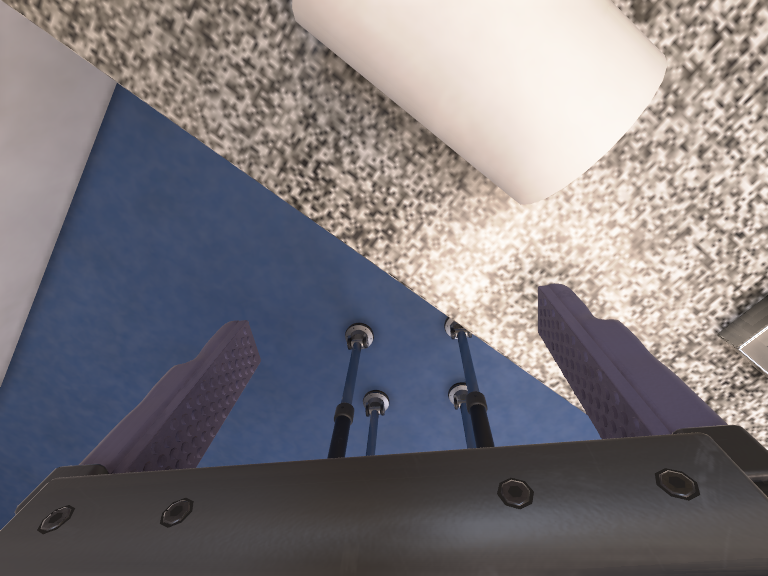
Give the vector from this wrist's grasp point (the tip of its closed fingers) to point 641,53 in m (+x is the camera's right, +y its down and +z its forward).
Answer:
(0.092, -0.101, -0.009)

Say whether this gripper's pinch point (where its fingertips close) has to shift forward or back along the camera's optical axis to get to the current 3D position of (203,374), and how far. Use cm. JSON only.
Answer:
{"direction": "back", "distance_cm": 3.1}

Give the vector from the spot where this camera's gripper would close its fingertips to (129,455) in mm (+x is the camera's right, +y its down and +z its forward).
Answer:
(-63, 25, -60)

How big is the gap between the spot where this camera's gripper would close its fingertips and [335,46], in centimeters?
11.8

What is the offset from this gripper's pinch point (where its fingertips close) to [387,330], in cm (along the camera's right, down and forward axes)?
(0.9, 12.9, 116.6)

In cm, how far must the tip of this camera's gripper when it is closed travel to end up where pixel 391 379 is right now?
128.4

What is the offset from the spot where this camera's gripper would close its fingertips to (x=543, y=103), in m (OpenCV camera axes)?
(0.056, -0.083, -0.009)

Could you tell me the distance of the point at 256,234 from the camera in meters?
1.208

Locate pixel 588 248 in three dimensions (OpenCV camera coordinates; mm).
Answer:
(128, -25, 243)

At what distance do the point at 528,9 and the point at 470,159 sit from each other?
5.9 centimetres

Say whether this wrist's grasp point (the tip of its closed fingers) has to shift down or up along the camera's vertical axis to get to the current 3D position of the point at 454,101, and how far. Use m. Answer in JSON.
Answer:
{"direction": "up", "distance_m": 0.088}

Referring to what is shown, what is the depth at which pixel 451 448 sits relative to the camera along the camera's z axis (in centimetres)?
151.0

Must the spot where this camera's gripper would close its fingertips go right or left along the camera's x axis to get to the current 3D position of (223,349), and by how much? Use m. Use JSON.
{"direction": "left", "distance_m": 0.058}

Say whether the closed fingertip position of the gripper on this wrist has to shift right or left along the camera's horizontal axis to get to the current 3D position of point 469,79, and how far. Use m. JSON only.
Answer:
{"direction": "right", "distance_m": 0.029}

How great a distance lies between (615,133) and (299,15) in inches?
5.19

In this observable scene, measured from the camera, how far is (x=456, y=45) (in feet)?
0.454

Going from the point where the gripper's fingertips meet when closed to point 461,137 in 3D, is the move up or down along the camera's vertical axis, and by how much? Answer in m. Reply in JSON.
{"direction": "up", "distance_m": 0.079}

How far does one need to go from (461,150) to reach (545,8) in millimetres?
58

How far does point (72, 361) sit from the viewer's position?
144.7 centimetres

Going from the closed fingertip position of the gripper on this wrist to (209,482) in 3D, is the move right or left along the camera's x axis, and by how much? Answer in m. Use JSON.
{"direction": "left", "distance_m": 0.031}
